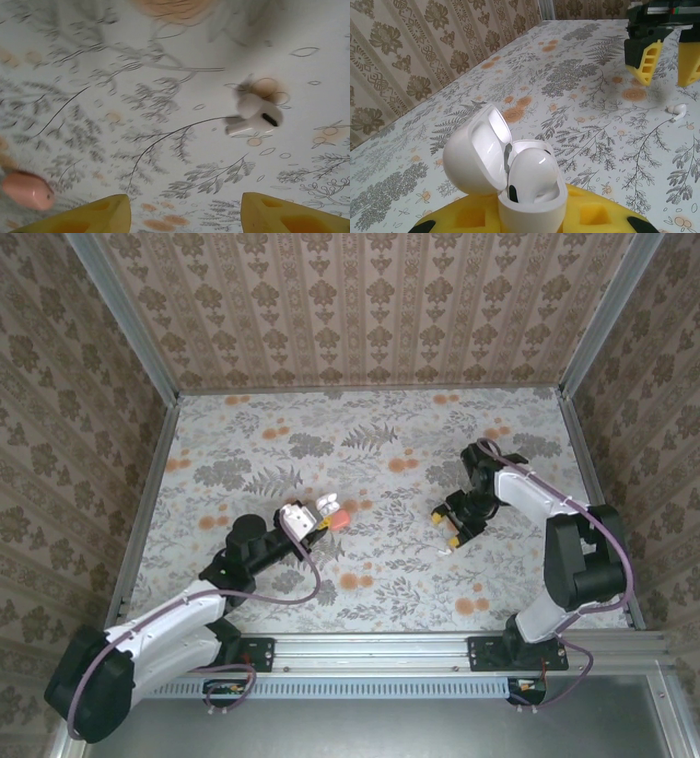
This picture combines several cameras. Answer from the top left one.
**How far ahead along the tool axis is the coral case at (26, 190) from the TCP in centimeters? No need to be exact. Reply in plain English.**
Moving straight along its axis, the tool tip reaches the level of the coral case at (26, 190) after 12cm.

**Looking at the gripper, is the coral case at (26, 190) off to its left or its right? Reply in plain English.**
Compared with the jaws, the coral case at (26, 190) is off to the left.

